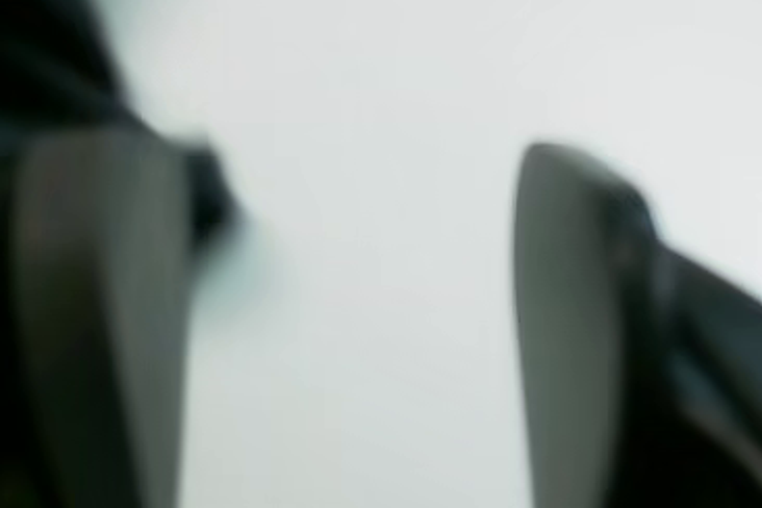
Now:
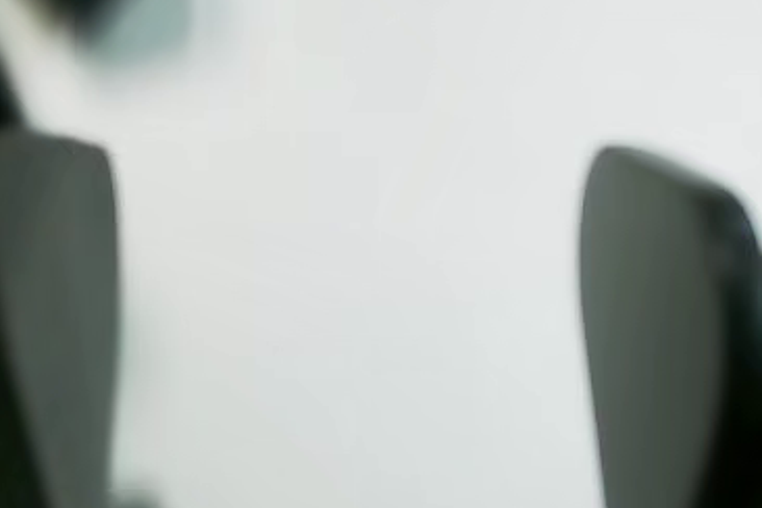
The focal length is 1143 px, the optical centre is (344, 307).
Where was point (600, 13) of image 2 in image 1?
out of view
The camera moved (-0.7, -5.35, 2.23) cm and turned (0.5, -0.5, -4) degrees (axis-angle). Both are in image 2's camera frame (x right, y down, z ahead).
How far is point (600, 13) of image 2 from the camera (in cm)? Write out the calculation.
In image 1: out of view, so can't triangulate
Estimated depth: about 22.6 cm
